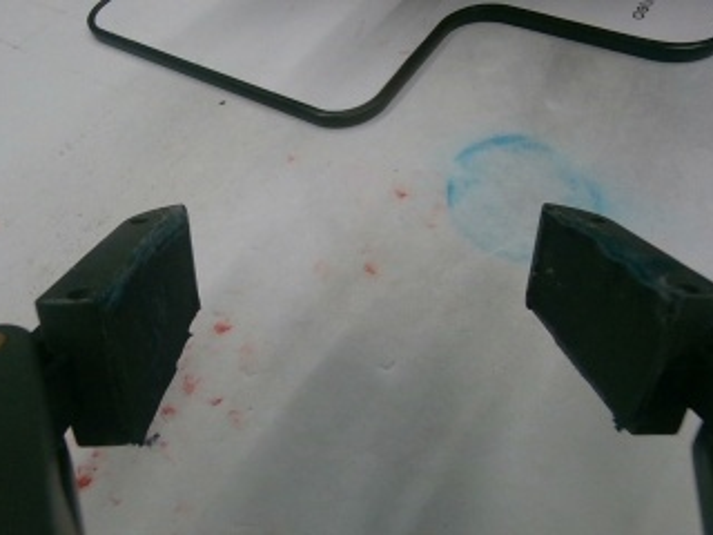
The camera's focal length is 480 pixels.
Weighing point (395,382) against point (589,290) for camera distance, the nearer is point (589,290).
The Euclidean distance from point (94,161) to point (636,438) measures 7.5 inches.
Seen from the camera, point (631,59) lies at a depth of 7.0 inches.
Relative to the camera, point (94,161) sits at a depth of 6.9 inches.
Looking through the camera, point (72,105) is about 7.6 inches away.
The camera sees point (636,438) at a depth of 4.4 inches.
